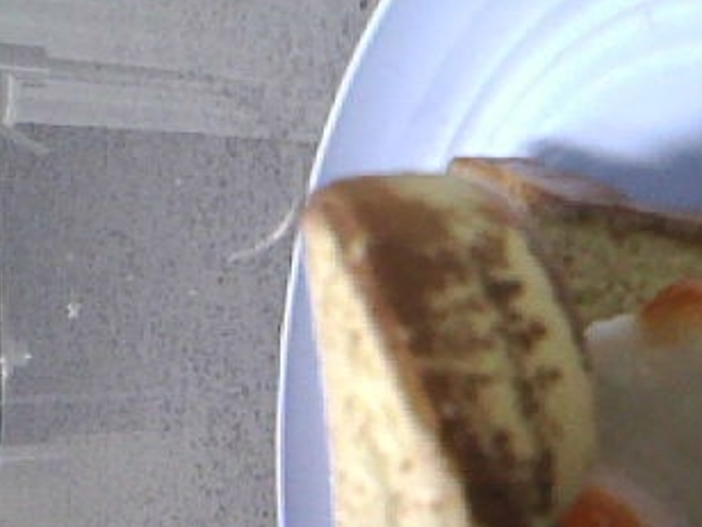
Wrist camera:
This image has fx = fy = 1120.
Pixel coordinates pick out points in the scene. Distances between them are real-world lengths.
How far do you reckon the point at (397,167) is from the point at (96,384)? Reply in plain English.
About 350 mm, straight-line.
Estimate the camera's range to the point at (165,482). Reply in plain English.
About 449 mm from the camera.
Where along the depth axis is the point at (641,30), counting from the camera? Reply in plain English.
The depth is 182 mm.
